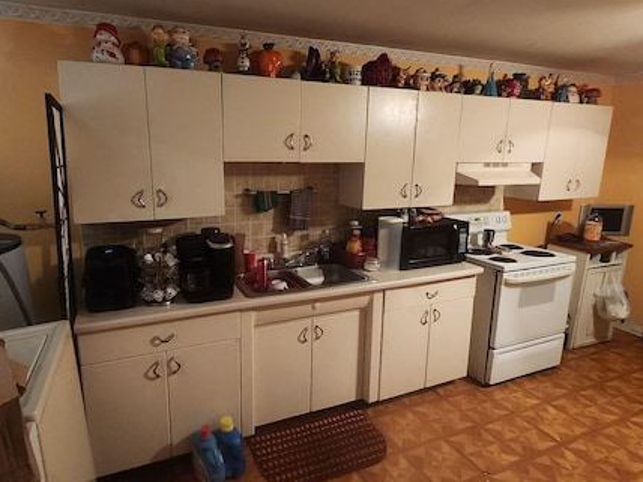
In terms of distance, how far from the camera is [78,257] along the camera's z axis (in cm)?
196

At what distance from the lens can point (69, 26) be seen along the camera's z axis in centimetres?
175

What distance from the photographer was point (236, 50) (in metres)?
2.11

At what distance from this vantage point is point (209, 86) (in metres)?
1.77

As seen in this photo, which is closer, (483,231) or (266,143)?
(266,143)

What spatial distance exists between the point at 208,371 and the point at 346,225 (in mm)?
1364

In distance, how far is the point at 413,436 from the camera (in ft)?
7.41

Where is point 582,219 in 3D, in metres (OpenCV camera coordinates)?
(2.43, -0.21, 3.76)

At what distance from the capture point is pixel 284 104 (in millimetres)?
1975

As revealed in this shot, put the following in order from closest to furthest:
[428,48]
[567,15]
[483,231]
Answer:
[567,15], [428,48], [483,231]

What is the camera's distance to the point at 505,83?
287cm

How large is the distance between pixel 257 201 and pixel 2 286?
4.45ft

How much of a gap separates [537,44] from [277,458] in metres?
3.06

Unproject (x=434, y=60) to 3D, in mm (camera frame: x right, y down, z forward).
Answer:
(820, -1345, 2790)

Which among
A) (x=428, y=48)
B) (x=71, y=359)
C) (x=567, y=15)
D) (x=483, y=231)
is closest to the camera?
(x=71, y=359)

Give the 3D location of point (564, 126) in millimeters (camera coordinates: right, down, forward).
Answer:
(1844, -892, 3025)

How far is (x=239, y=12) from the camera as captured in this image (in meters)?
1.85

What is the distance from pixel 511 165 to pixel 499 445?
1.90 metres

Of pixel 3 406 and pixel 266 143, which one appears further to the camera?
pixel 266 143

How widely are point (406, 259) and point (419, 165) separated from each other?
0.62 meters

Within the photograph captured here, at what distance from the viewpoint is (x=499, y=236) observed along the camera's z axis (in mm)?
3298

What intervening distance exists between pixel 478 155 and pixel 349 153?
1034mm
